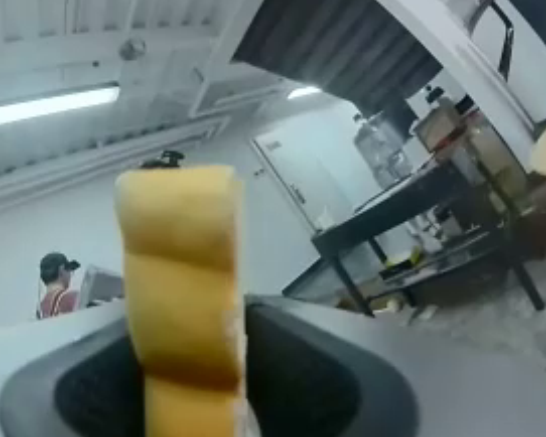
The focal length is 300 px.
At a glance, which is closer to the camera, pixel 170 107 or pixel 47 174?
pixel 47 174

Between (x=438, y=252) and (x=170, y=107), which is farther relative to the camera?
(x=170, y=107)

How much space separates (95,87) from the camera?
5.814ft

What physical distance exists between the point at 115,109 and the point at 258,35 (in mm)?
1618

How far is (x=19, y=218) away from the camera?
2.436 metres

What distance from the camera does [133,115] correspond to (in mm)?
2900

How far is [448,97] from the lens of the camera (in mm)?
2179

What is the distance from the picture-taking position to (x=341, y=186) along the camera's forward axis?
483.4cm

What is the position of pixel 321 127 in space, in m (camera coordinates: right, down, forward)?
(0.865, -1.526, 5.139)

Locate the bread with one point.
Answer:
[180,377]

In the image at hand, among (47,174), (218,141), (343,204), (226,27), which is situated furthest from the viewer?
(343,204)

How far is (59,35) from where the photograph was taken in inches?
57.60

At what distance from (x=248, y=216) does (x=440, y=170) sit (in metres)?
2.718

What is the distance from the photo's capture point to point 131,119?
2.937 meters

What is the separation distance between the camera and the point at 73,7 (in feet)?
4.392

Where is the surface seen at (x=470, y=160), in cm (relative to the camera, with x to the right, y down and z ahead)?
(105.5, -26.2, 152.0)

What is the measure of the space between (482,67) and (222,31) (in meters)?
2.064

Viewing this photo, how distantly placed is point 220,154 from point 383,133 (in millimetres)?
2065
